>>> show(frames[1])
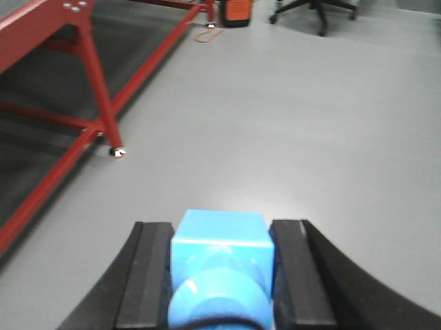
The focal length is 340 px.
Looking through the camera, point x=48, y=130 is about 1.75 m away.
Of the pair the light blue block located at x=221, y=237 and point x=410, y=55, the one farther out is point x=410, y=55.
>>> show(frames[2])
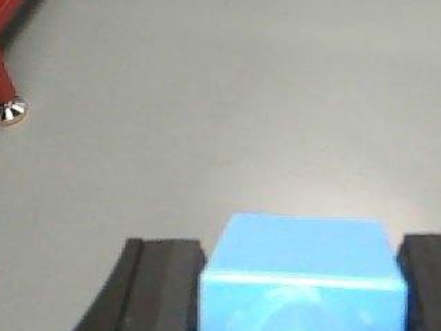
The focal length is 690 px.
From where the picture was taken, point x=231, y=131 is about 1.59 m away.
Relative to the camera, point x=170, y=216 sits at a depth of 1.46 m.
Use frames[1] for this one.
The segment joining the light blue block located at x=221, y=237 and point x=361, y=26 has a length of 2.85 m.
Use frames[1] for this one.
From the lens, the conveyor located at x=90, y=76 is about 1.27 m away.
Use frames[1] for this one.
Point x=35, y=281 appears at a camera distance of 1.22 m.
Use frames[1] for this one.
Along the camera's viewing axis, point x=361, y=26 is 2.57 m out.
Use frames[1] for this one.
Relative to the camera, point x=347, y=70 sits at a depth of 2.16 m.
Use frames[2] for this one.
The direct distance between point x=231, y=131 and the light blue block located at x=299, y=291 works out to 1.48 m.
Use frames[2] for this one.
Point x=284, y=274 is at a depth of 0.11 m.
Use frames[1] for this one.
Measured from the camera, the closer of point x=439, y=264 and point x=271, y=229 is point x=271, y=229.
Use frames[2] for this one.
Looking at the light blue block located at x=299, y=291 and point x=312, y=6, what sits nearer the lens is the light blue block located at x=299, y=291.
